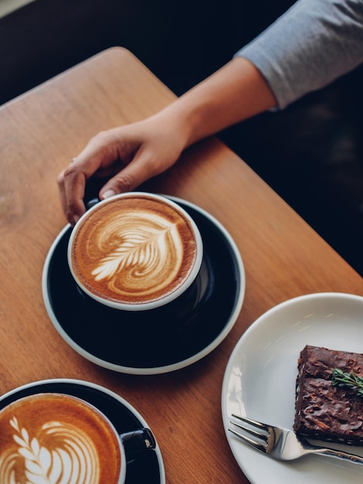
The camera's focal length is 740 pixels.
How far does the camera sit from the black saucer @ (154,326) (mm)? Just the number. 573
Guess how far point (240,370) is from the lens. Give it in mm. Just the number. 561
Depth to point (115,100), please. Give it in mm. Just the number. 707
what depth is point (147,260) at
Give it in mm. Just the number. 568
Please compute the straight-line distance between point (147,260) and point (240,370). Give it in mm. Just the number. 109
How far into the scene is point (53,223), counting from the camera (mm)? Just the number. 640
How far from point (53,223) is the black saucer @ (154,326) (mm)? Just the number. 138
